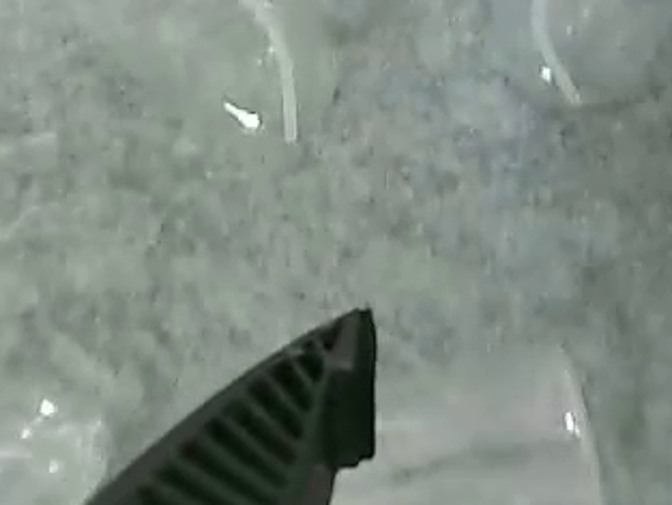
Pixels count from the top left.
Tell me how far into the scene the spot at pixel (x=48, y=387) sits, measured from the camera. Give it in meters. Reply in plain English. The z-distance from the camera to the spot at pixel (x=48, y=387) is 0.273 m.
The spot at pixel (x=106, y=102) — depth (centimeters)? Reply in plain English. In camera coordinates, the spot at pixel (x=106, y=102) has a depth of 28.2 cm.
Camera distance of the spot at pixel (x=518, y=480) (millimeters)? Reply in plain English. The spot at pixel (x=518, y=480) has a depth from the camera of 243 mm.
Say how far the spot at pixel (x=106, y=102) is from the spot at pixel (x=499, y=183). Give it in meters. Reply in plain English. The spot at pixel (x=106, y=102) and the spot at pixel (x=499, y=183) are 0.114 m apart.
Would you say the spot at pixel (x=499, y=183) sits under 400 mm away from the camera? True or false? true
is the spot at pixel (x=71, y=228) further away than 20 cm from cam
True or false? true
